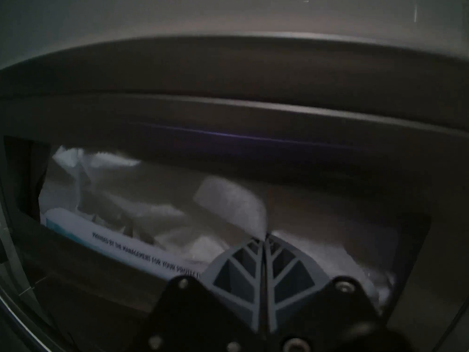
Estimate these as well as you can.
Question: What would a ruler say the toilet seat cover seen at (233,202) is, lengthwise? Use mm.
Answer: 44 millimetres or so.

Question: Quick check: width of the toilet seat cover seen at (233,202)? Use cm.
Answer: The toilet seat cover seen at (233,202): about 2.2 centimetres.

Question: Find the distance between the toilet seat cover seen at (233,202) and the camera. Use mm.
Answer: Estimated at 127 millimetres.

